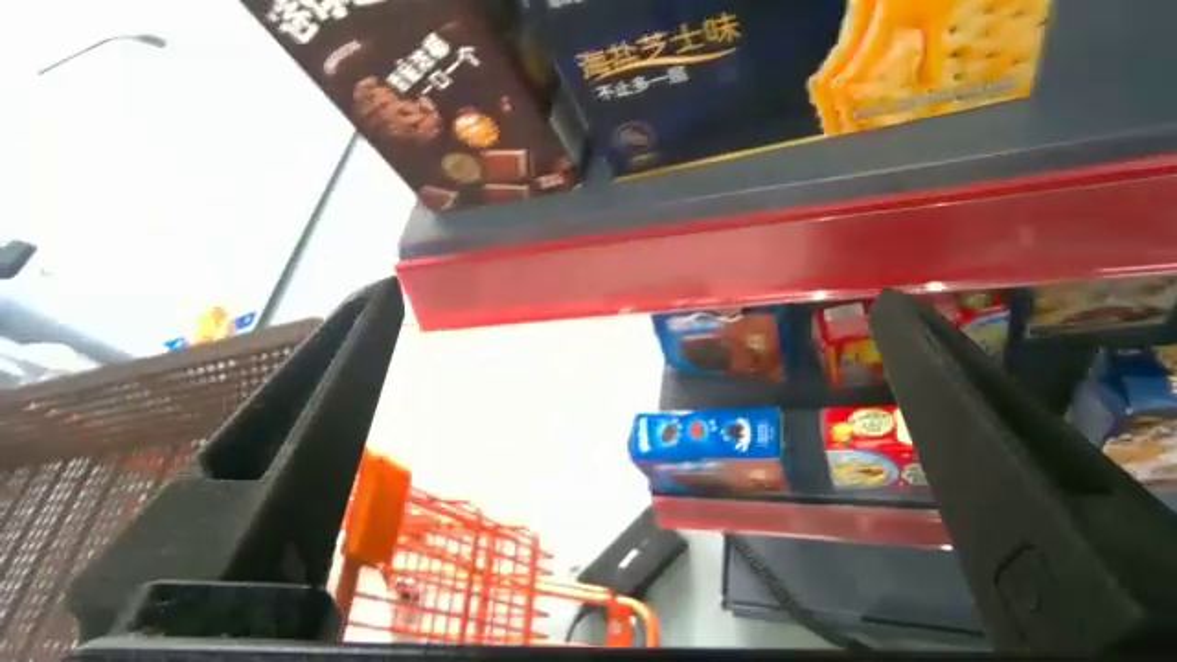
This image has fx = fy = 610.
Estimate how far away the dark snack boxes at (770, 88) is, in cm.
19.5
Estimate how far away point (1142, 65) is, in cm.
18.5
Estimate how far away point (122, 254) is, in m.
1.39
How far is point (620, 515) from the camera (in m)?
1.11
